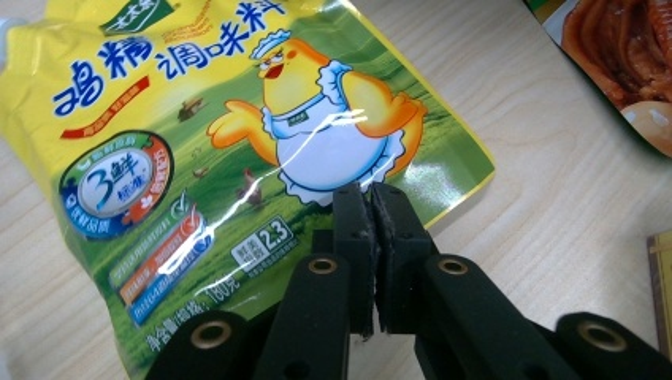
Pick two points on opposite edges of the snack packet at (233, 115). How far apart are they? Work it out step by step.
Real size ≈ 14.2 cm
Edge pixels: (56, 210), (383, 36)
Size in the image = √((383 − 56)² + (210 − 36)²) = 370 px
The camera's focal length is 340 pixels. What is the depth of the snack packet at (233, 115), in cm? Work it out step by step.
Depth = focal length × real size ÷ size in the image = 340 × 14.2 ÷ 370 = 13.0 cm
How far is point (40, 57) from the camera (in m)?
0.15
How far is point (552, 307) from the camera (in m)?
0.11
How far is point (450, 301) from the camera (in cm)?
5.9
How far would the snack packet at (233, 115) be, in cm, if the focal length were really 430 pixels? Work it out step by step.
Depth = focal length × real size ÷ size in the image = 430 × 14.2 ÷ 370 = 16.5 cm
